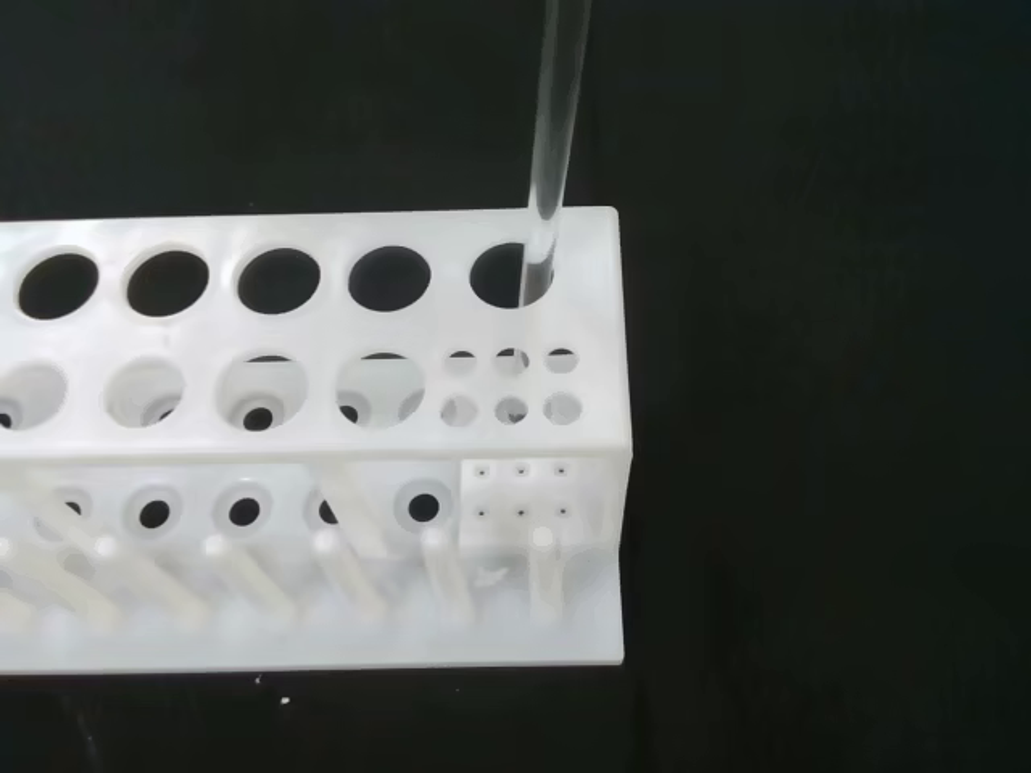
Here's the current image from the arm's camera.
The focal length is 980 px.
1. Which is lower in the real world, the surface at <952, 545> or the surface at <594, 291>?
the surface at <952, 545>
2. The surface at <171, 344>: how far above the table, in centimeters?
8.6 cm
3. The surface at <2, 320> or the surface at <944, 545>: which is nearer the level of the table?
the surface at <944, 545>
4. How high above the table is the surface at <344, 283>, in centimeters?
8.6 cm
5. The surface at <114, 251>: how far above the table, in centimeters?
8.5 cm
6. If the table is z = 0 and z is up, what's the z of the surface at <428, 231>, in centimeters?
8.6 cm
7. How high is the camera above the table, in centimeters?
29.6 cm
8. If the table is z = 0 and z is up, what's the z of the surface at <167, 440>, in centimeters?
8.7 cm
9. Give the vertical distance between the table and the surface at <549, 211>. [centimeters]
11.2 cm
